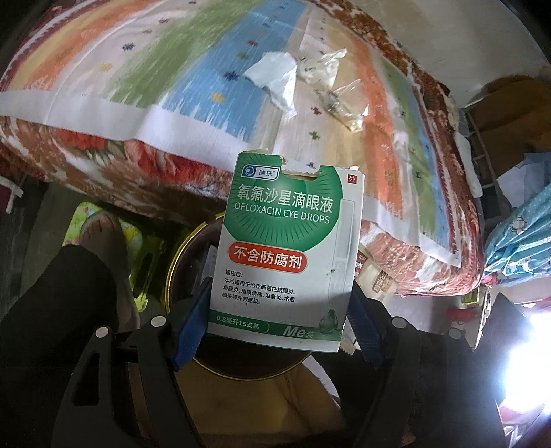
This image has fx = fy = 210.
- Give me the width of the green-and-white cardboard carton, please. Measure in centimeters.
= 6.8
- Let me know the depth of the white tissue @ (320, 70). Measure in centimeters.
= 27.1
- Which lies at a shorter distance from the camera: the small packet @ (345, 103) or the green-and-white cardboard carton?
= green-and-white cardboard carton
